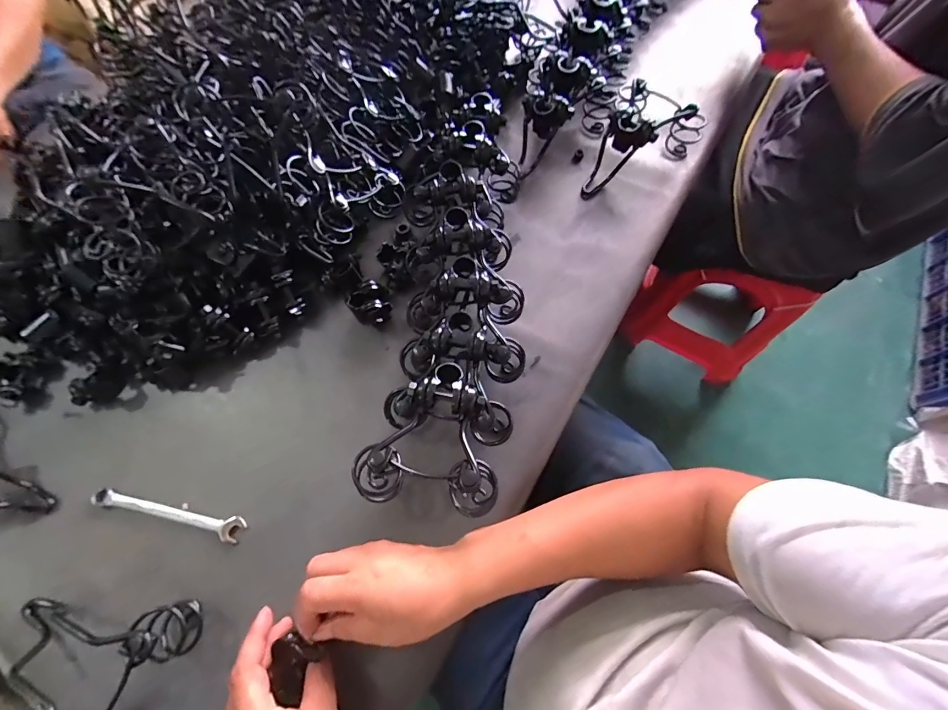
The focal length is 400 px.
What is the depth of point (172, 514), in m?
0.413
